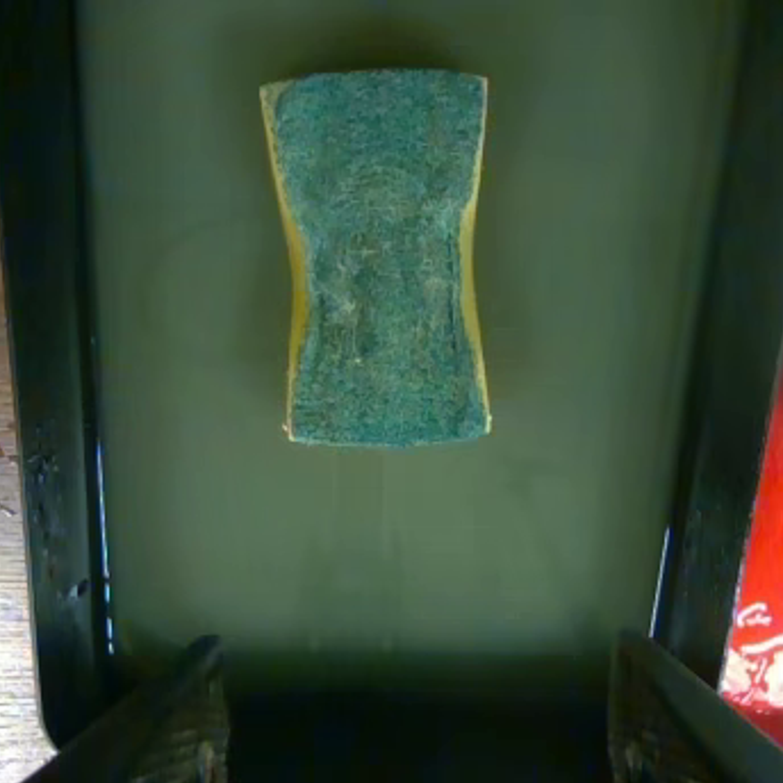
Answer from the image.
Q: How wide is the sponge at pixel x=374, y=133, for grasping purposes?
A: ~4.6 centimetres.
